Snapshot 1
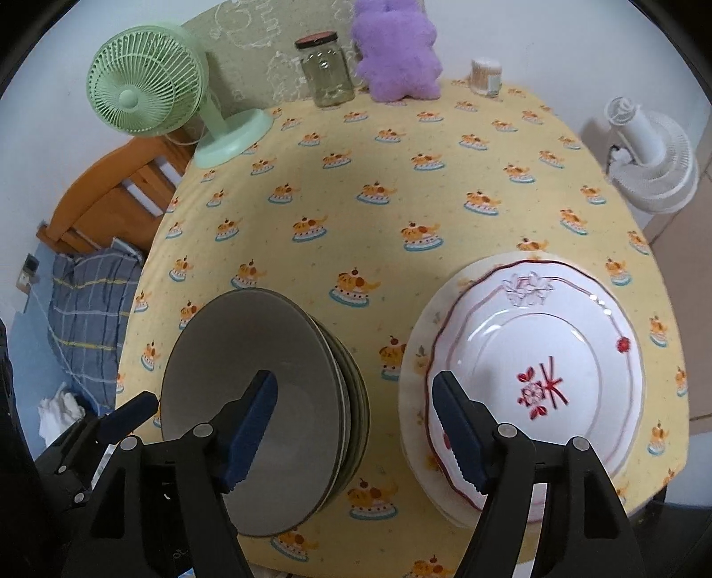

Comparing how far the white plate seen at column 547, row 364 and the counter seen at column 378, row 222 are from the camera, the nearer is the white plate.
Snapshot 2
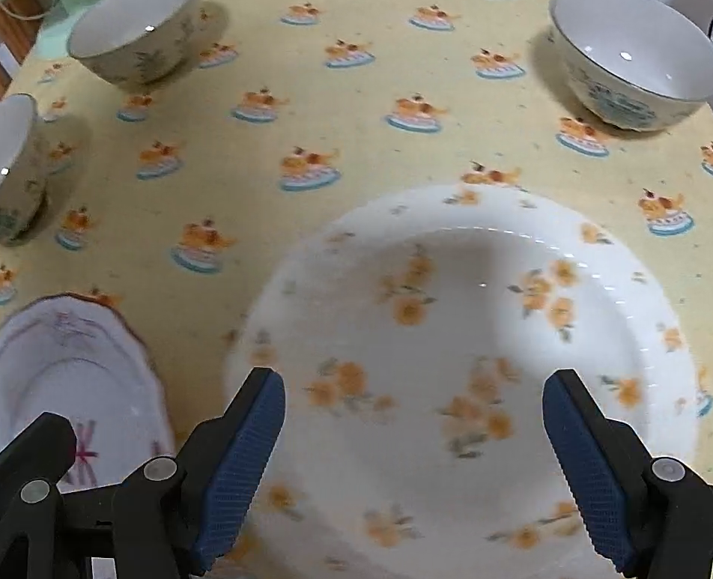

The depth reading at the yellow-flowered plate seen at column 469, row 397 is 20.5 centimeters.
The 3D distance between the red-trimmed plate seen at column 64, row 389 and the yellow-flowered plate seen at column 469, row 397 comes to 23.3 centimeters.
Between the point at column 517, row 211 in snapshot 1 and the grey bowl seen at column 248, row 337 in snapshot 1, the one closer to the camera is the grey bowl seen at column 248, row 337 in snapshot 1.
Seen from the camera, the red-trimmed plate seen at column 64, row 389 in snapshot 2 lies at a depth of 23.7 centimeters.
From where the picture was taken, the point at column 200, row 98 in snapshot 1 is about 26.2 centimeters away.
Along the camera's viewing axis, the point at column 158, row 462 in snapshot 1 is 6.1 centimeters out.
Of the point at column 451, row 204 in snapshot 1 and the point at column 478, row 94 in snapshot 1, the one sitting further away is the point at column 478, row 94 in snapshot 1.
